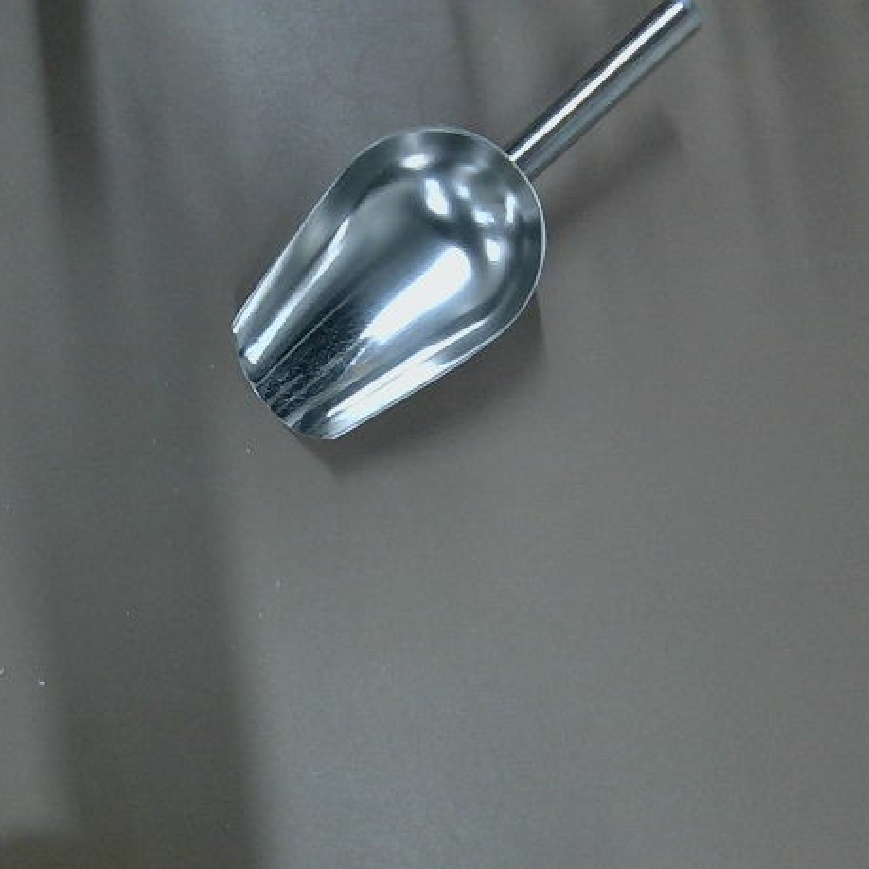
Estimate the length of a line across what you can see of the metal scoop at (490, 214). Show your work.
Real size ≈ 8.1 cm
Endpoints: (401, 133), (542, 262)
Size in the image = sqrt((542 - 401)^2 + (262 - 133)^2) = 191 px
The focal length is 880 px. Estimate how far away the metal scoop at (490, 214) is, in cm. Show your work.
Depth = focal length * real size / size in the image = 880 * 8.1 / 191 = 37.3 cm
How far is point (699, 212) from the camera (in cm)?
40.0
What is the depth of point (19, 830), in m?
0.40
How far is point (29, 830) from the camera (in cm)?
40.2
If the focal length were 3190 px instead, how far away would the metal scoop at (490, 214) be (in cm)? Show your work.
Depth = focal length * real size / size in the image = 3190 * 8.1 / 191 = 135.3 cm
